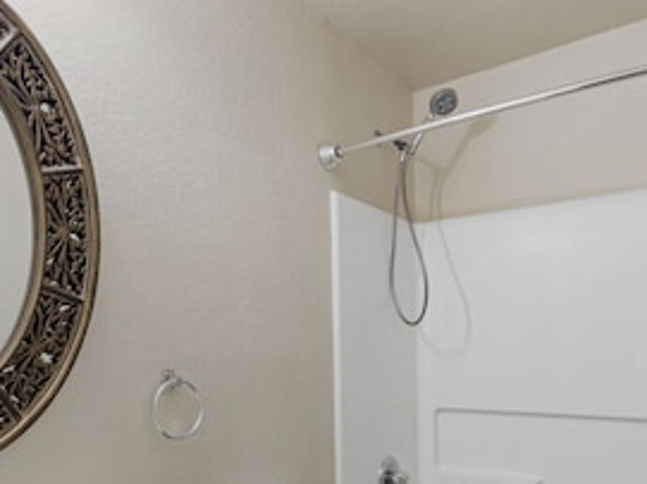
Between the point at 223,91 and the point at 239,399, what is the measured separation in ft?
2.76

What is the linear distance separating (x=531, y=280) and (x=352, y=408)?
834 millimetres

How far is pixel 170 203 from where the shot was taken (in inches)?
56.9

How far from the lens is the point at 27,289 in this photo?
108 centimetres

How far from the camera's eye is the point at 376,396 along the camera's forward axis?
2128 millimetres

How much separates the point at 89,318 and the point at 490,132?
1838 millimetres

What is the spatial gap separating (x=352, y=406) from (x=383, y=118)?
115 centimetres

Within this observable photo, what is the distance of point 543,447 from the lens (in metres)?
2.14

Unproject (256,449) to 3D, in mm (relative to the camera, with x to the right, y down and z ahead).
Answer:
(-193, 590, 1564)

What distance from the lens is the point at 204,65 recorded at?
63.6 inches

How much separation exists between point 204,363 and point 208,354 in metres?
0.03

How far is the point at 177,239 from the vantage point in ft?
4.73

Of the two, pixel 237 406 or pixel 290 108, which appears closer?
pixel 237 406

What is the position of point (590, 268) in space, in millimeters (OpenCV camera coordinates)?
(918, 114, 2148)

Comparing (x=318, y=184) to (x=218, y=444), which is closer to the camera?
(x=218, y=444)

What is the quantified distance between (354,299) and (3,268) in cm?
124

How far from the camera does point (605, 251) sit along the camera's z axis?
2.13 m

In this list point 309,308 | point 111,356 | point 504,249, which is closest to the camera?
point 111,356

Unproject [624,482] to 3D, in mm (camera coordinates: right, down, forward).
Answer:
(1016, 834, 1984)

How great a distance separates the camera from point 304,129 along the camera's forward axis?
6.45 feet

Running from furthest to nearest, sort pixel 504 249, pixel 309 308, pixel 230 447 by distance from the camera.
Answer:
1. pixel 504 249
2. pixel 309 308
3. pixel 230 447

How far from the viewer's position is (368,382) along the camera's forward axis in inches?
82.5

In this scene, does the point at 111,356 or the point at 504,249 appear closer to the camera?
the point at 111,356
